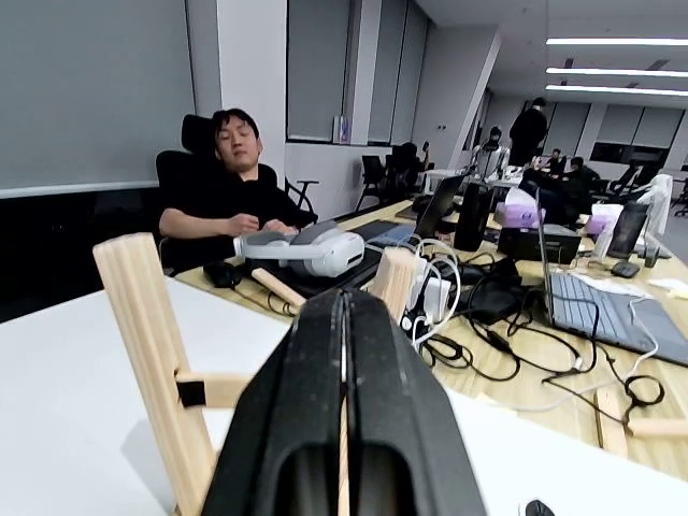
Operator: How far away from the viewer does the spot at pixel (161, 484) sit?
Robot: The depth is 11.8 in.
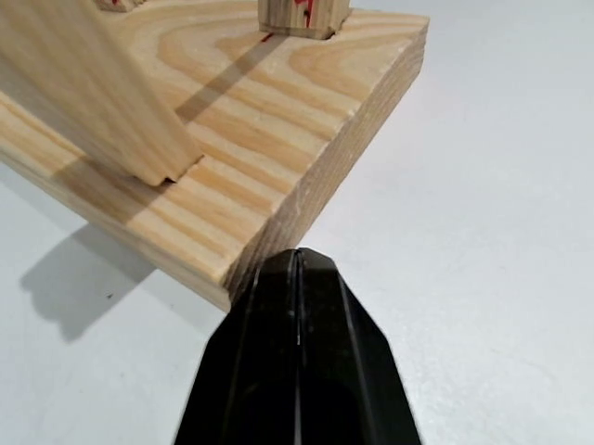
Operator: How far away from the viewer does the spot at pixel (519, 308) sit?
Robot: The depth is 3.6 in.
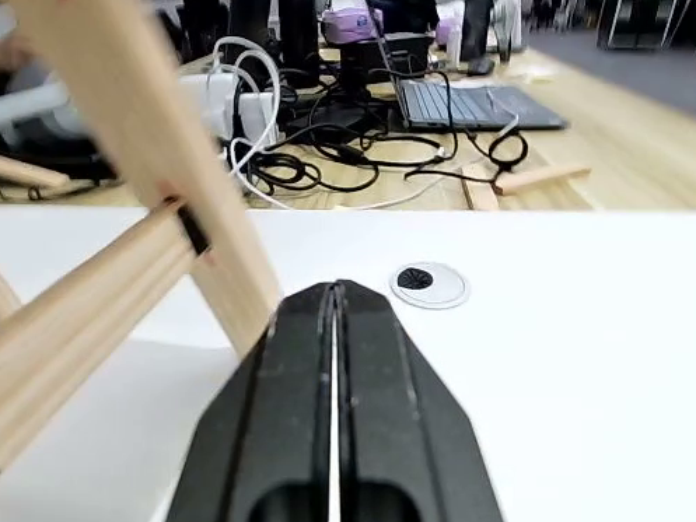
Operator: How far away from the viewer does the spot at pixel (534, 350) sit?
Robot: The depth is 10.2 in.
